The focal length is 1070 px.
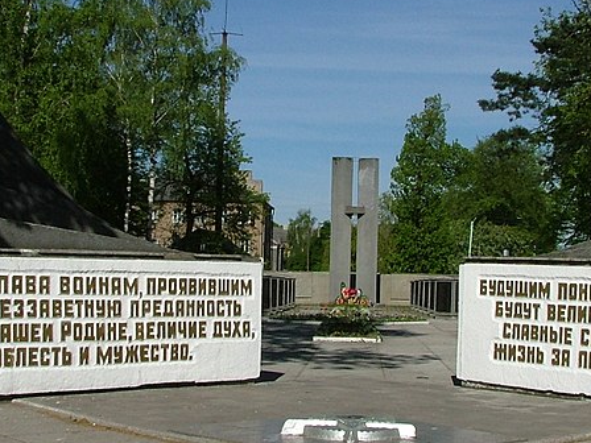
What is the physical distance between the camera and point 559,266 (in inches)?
547

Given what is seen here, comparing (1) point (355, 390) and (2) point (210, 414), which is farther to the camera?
(1) point (355, 390)

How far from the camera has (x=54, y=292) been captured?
13503 mm

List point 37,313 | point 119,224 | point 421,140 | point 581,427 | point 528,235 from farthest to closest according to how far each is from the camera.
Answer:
point 528,235
point 421,140
point 119,224
point 37,313
point 581,427

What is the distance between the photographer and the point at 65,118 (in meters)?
33.9

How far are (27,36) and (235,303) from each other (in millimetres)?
21744

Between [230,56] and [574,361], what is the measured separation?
31343mm

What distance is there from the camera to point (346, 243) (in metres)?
39.1

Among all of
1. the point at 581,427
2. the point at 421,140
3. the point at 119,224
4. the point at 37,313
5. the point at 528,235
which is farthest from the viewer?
the point at 528,235

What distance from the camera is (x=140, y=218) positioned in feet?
139

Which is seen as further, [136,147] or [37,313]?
[136,147]

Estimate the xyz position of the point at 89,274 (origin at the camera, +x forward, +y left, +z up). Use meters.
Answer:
(13.74, 2.62, -0.68)

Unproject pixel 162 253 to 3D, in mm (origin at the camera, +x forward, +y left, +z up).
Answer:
(14730, 1807, -442)

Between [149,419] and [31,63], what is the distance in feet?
81.5

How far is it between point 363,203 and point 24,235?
2611 cm

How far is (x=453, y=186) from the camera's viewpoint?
195 ft

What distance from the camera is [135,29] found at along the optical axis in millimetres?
39033

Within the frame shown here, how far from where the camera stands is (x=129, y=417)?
11683mm

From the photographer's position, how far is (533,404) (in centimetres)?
1337

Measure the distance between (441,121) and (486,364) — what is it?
1553 inches

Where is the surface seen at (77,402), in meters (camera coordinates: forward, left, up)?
(12.85, 2.59, -2.16)

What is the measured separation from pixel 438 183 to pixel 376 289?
30.8 ft

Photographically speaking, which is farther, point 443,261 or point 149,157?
point 443,261
